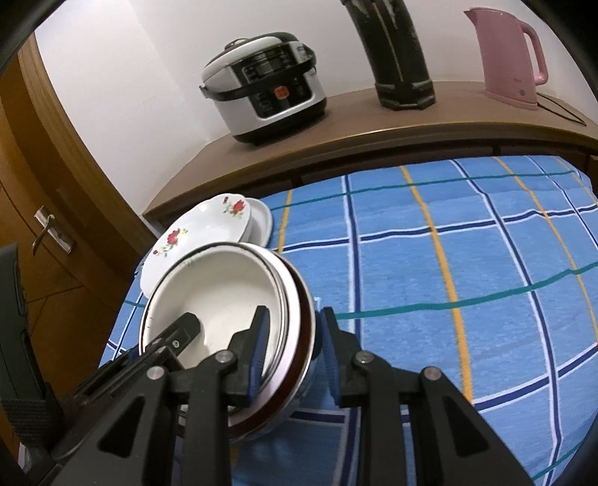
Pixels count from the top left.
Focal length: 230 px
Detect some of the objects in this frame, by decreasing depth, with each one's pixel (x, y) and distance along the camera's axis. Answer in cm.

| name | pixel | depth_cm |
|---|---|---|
| white floral plate | [224, 217] | 30.2 |
| white black rice cooker | [265, 86] | 29.4 |
| white saucer | [260, 233] | 27.7 |

